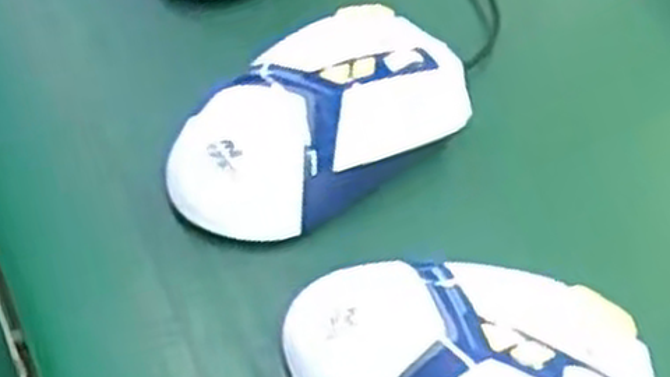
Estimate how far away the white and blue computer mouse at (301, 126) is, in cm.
39.6
